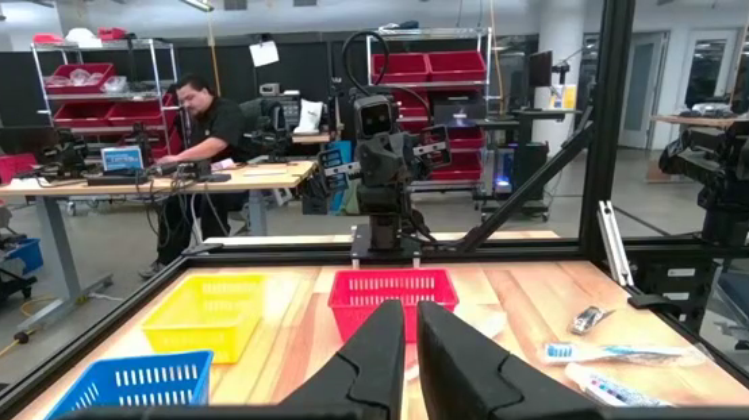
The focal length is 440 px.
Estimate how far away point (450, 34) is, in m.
3.980
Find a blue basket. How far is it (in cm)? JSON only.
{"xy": [161, 378], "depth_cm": 39.0}
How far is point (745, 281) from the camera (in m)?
1.629
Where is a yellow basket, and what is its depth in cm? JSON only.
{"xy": [188, 331], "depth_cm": 47.9}
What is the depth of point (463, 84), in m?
3.793
